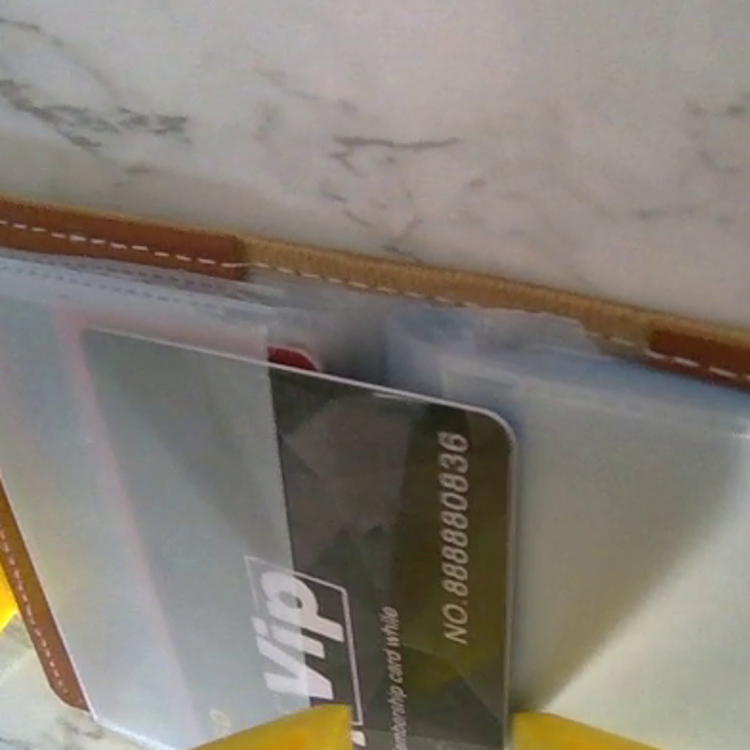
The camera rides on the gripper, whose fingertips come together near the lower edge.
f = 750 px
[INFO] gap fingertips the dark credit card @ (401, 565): 25 millimeters
